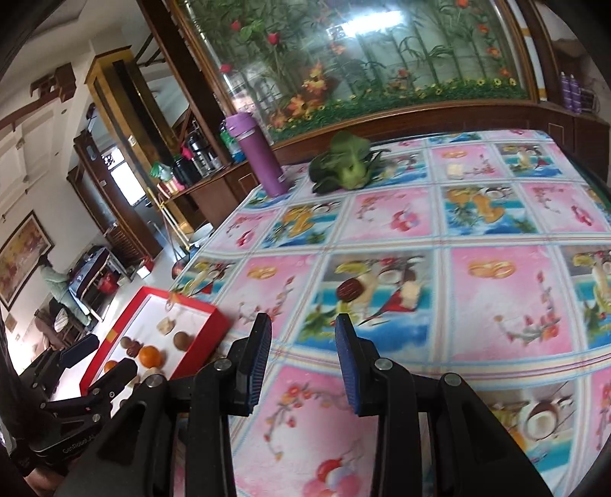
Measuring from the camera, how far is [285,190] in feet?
1.797

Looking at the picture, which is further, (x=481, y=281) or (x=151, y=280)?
(x=151, y=280)

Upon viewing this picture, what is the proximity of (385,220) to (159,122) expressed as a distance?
7.744 ft

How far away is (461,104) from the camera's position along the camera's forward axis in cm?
76.6

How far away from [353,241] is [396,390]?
0.819ft

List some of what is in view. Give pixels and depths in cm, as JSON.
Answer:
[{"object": "patterned bench", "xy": [420, 237], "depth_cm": 25.4}]

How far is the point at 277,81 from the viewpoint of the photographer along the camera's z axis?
1.088 meters

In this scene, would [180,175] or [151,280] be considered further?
[151,280]

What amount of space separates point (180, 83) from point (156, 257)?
2815 millimetres

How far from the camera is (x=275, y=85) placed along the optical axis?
43.68 inches

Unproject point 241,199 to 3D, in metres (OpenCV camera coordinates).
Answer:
(-0.420, -0.410, 1.555)

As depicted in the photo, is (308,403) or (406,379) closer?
(406,379)

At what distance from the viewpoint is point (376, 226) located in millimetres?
306

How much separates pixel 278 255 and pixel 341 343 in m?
0.258

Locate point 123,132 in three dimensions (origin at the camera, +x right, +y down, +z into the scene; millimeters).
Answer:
(-1652, -1162, 1466)

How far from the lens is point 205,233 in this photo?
188.8 centimetres

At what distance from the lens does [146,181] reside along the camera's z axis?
1812 mm

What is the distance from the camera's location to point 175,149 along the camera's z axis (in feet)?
6.010
